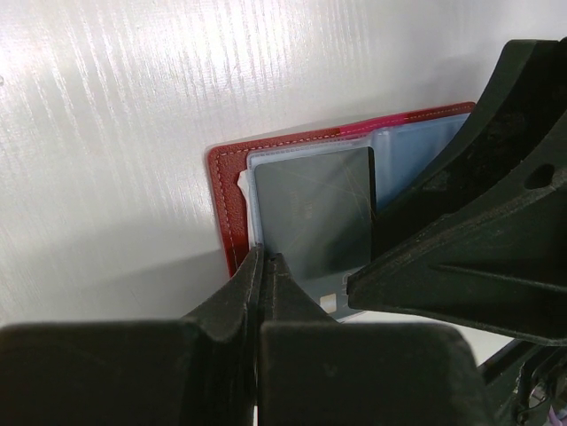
Q1. Give me the depth of pixel (x=292, y=311). Roughly is fine.
A1. 8cm

Q2. what's the real distance pixel (x=481, y=126) to pixel (x=276, y=130)
Roughly is fine.
A2. 9cm

Q3. Quick one: depth of pixel (x=378, y=221)? Roughly is fine.
A3. 17cm

Q4. How far from the camera would you say pixel (x=481, y=126) is? Roughly is fine.
A4. 14cm

